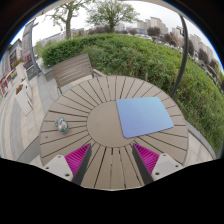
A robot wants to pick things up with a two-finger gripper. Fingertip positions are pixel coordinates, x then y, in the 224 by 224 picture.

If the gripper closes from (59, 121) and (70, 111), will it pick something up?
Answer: No

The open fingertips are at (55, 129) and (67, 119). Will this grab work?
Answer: Yes

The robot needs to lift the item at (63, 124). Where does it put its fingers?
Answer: [[57, 131], [67, 120]]

